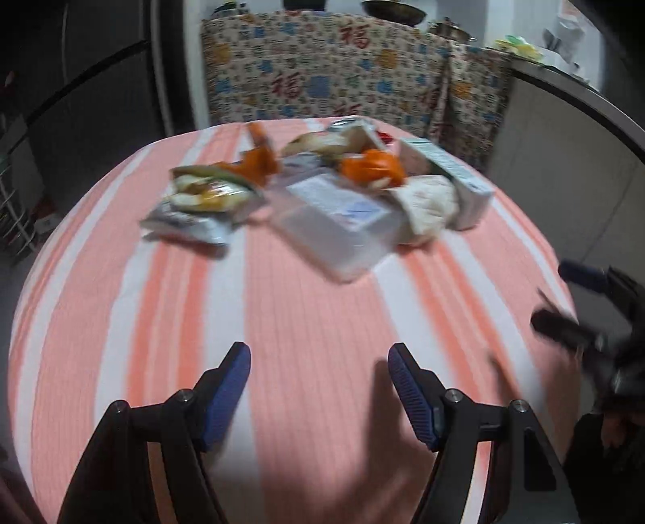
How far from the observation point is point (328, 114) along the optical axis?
0.82m

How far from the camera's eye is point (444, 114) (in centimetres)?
77.9

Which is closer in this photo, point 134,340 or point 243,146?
point 134,340

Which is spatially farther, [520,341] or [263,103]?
[263,103]

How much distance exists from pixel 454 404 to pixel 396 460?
0.214ft

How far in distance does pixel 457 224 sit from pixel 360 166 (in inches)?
4.59

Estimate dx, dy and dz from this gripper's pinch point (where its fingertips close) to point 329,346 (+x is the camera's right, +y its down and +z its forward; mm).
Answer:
(8, 7, 14)

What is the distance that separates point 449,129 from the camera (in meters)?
0.80

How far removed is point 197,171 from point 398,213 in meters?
0.17

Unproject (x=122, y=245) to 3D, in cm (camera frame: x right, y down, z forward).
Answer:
(-19.1, -3.1, 18.5)

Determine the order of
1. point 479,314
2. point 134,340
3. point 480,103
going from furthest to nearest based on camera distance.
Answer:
point 480,103 > point 479,314 > point 134,340

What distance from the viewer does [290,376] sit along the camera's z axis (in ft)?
0.43

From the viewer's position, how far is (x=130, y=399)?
108 millimetres

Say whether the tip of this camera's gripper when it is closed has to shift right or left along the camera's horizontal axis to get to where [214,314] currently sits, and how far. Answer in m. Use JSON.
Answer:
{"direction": "left", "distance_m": 0.068}

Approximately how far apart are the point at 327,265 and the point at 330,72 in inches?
35.68

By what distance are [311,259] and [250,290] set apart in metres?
0.05

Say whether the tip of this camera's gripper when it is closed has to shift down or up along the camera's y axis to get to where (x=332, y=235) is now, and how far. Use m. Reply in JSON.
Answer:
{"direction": "up", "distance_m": 0.062}

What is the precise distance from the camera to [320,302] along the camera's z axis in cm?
16.2

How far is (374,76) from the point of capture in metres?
0.70

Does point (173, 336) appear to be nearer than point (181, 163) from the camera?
Yes

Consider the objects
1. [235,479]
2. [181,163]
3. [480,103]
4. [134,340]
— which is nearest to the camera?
[235,479]

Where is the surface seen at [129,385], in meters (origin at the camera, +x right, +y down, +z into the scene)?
(-0.122, 0.070, 0.113)

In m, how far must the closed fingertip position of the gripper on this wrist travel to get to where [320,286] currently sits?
0.05

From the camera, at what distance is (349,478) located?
9.6cm

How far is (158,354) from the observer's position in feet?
0.43

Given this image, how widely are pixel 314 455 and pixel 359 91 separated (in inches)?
41.55

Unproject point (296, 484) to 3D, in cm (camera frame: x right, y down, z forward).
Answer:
(-1.1, 10.5, 9.3)
